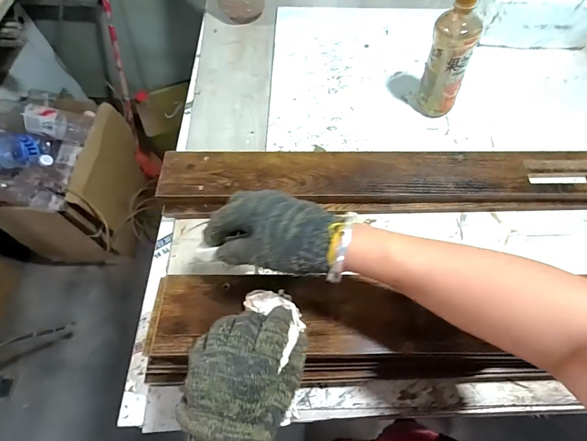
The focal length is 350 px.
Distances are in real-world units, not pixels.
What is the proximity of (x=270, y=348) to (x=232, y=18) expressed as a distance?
0.79 metres

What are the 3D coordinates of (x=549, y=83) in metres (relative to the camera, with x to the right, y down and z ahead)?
(0.534, -0.286, 0.691)

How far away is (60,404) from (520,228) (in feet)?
5.25

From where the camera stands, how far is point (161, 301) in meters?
0.39

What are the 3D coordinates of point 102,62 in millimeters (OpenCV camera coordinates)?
(-823, -683, 1660)

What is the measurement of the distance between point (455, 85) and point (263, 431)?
59.3 cm

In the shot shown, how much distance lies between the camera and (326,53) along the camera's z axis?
751mm

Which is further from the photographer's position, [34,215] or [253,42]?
[34,215]

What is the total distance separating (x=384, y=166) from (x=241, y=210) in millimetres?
301

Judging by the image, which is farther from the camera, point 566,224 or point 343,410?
point 566,224

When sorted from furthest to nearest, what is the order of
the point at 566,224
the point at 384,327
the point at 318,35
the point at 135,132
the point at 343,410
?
the point at 135,132 → the point at 318,35 → the point at 566,224 → the point at 343,410 → the point at 384,327

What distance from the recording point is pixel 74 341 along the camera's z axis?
4.636 feet

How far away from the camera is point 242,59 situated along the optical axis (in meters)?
0.76

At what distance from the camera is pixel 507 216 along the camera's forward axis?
0.53 meters

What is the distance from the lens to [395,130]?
0.64m

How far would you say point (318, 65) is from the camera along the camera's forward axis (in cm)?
73.5

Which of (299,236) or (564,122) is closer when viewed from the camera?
(299,236)

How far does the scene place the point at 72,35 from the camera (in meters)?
1.56

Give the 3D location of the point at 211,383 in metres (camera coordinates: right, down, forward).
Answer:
(-0.066, 0.133, 0.288)

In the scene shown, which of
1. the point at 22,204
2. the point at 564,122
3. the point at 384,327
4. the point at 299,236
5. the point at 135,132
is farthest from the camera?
the point at 135,132

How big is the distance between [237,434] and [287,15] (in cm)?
84.7

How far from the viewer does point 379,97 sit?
688mm

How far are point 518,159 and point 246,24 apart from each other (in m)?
0.64
